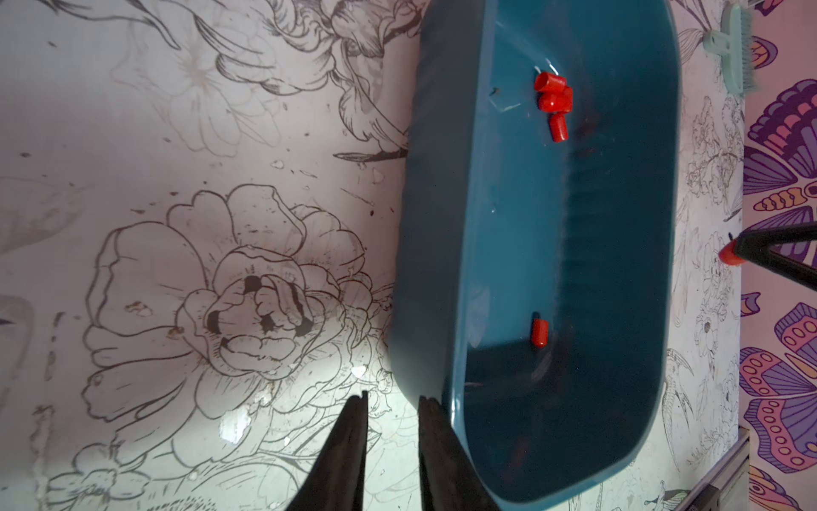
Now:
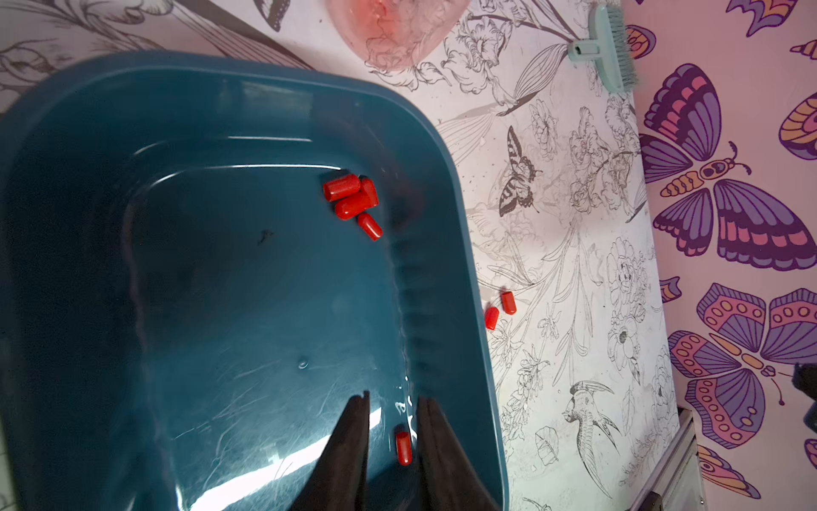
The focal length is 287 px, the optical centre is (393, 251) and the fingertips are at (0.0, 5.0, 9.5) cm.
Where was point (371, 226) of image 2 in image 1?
[561, 127]
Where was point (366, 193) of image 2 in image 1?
[567, 97]
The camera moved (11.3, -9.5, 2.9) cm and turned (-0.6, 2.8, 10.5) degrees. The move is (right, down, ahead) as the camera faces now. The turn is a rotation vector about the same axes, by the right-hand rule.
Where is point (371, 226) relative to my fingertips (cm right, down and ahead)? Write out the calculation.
Match in image 1: (561, 127)
Lens distortion: small
Without the rotation = (561, 127) rotated by (0.6, -2.8, -10.5) degrees = (519, 100)
Shift in x = 519 - 371 = 148 px
Pixels from centre = 519 - 393 = 126 px
Depth = (focal length * move right - pixels from centre * move ahead) / shift = (287 * 11.3 - 126 * 2.9) / 148 = (3243.1 - 365.4) / 148 = 2877.7 / 148 = 19.4 cm
Right of the camera = (x - centre x) * depth / focal length = (371 - 393) * 19.4 / 287 = -1.5 cm
Down from the camera = (y - centre y) * depth / focal length = (226 - 251) * 19.4 / 287 = -1.7 cm
From the fingertips = (right, down, depth) - fingertips = (-1.5, -1.7, 19.4) - (0.0, 5.0, 9.5) = (-1.5, -6.7, 9.9) cm
Is that point where the fingertips would close? no
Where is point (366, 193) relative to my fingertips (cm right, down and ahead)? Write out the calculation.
Match in image 1: (567, 97)
Lens distortion: small
Without the rotation = (567, 97) rotated by (0.6, -2.8, -10.5) degrees = (519, 70)
Shift in x = 519 - 366 = 153 px
Pixels from centre = 519 - 393 = 126 px
Depth = (focal length * move right - pixels from centre * move ahead) / shift = (287 * 11.3 - 126 * 2.9) / 153 = (3243.1 - 365.4) / 153 = 2877.7 / 153 = 18.8 cm
Right of the camera ~ -1.8 cm
Down from the camera ~ -3.6 cm
From the fingertips = (right, down, depth) - fingertips = (-1.8, -3.6, 18.8) - (0.0, 5.0, 9.5) = (-1.8, -8.6, 9.3) cm
Is that point where the fingertips would close? no
